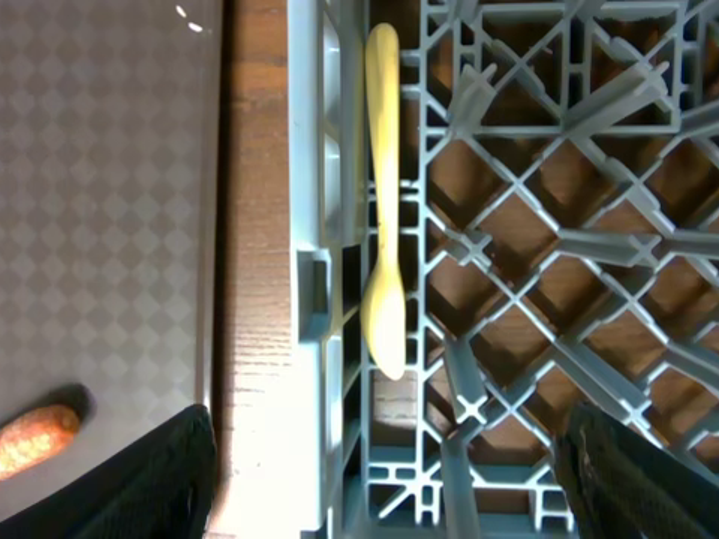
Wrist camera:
For the surface at [325, 208] and the surface at [650, 138], whose distance to the camera is larger?
Answer: surface at [650, 138]
Please report the distance between the lens and the surface at [387, 422]. Answer in mm. Leave out the unit.
Answer: 259
The surface at [436, 415] and the cream spoon @ [384, 225]: which one is nearer to the camera?
Answer: cream spoon @ [384, 225]
Depth-wise, which is further back, the surface at [137, 487] or the surface at [222, 47]?
Answer: surface at [222, 47]
Could you check if the surface at [709, 409] is closer to the camera than 200 millimetres? Return a boolean.
Answer: false
